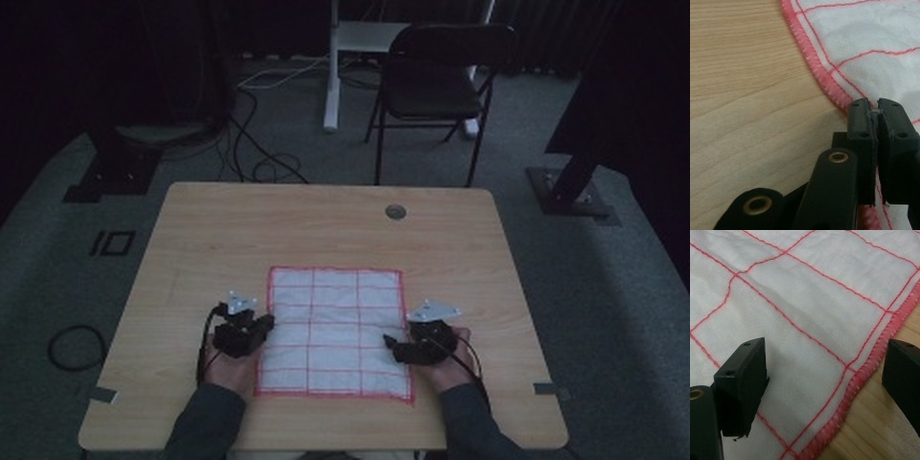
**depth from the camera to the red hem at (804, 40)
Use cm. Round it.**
14 cm.

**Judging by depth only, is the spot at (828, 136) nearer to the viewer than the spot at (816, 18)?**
Yes.

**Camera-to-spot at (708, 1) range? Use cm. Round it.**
15 cm.

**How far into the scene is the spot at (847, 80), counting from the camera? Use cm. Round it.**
12 cm.

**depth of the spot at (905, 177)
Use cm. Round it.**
7 cm.

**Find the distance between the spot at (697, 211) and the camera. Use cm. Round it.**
10 cm.

